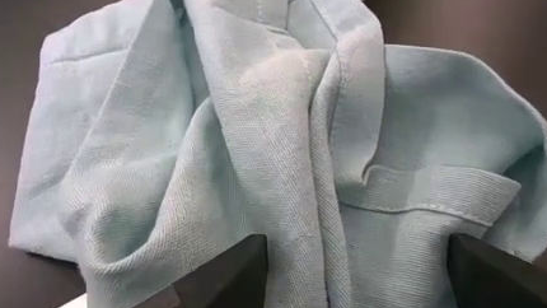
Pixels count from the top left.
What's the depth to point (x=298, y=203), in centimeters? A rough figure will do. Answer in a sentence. The distance between the lens and point (x=298, y=203) is 11 cm.
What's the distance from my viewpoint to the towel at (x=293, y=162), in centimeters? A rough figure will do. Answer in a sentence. Looking through the camera, the towel at (x=293, y=162) is about 11 cm away.
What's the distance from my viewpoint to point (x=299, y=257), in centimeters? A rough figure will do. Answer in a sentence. The distance between the lens and point (x=299, y=257) is 11 cm.
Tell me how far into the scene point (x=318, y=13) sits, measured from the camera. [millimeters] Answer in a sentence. The depth of point (x=318, y=13) is 141 mm.
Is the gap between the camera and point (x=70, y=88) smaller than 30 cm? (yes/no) Yes
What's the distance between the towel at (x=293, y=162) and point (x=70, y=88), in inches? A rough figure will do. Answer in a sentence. Between the towel at (x=293, y=162) and point (x=70, y=88), the distance is 4 in.
